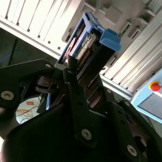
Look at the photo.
**Question:** How far back is the red button at [155, 87] relative to the spot at pixel [97, 60], as seen by the camera, in cm? Reply in plain English.
**Answer:** Seen from the camera, the red button at [155, 87] lies further off than the spot at pixel [97, 60] by about 35.7 cm.

**Question:** How far back is the spot at pixel [91, 11] relative to the spot at pixel [137, 139], as seen by the camera, in cm? Reply in plain English.
**Answer:** Seen from the camera, the spot at pixel [91, 11] lies further off than the spot at pixel [137, 139] by about 27.5 cm.

**Question:** How far back is the spot at pixel [35, 56] relative to the spot at pixel [144, 99], as seen by the camera, in cm? Reply in plain English.
**Answer:** Seen from the camera, the spot at pixel [35, 56] lies further off than the spot at pixel [144, 99] by about 79.4 cm.

**Question:** Work out how far the red button at [155, 87] is from the spot at pixel [144, 99]. Measure in cm. Reply in plain English.
**Answer:** The 3D distance between the red button at [155, 87] and the spot at pixel [144, 99] comes to 7.6 cm.

**Question:** I want to know how far the spot at pixel [96, 35] is from the camera. Measure in cm. Reply in plain English.
**Answer:** Relative to the camera, the spot at pixel [96, 35] sits at a depth of 13.0 cm.

**Question:** Work out how far the spot at pixel [157, 143] is from the camera's viewpoint. Measure in cm. Reply in plain English.
**Answer:** In camera coordinates, the spot at pixel [157, 143] has a depth of 9.2 cm.

